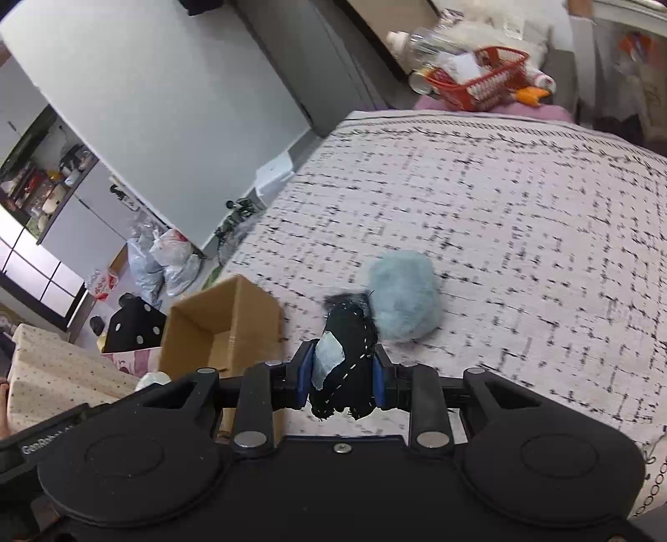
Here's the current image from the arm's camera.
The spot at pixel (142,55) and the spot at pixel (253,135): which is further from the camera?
the spot at pixel (253,135)

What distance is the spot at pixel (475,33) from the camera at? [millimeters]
543mm

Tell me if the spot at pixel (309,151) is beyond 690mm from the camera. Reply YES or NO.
YES

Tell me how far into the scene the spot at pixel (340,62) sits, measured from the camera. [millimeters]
1100mm

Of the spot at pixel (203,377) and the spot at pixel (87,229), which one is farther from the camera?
the spot at pixel (87,229)

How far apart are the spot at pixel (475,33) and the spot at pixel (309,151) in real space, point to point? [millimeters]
1181mm

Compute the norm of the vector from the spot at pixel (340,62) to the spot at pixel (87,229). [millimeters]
2132mm

